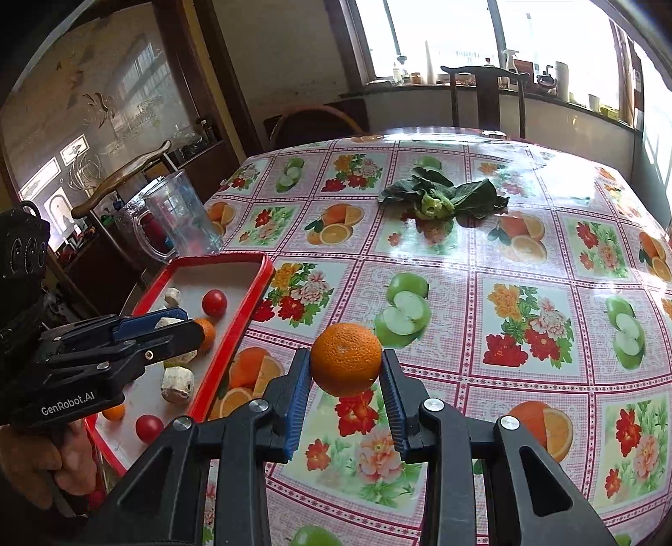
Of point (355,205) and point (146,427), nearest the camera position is point (146,427).
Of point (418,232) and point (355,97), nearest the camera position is point (418,232).
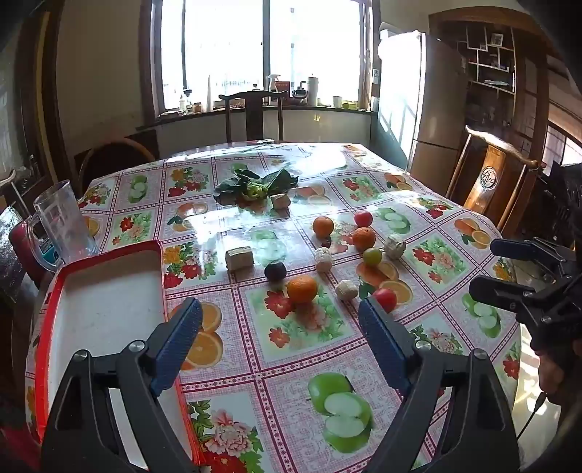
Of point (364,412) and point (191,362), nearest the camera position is point (364,412).
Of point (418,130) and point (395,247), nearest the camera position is point (395,247).
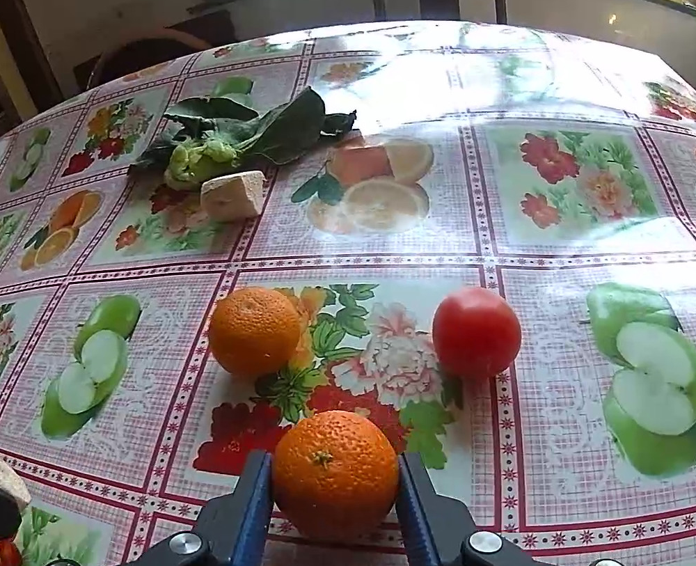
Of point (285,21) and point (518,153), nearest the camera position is point (518,153).
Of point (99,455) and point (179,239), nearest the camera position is point (99,455).
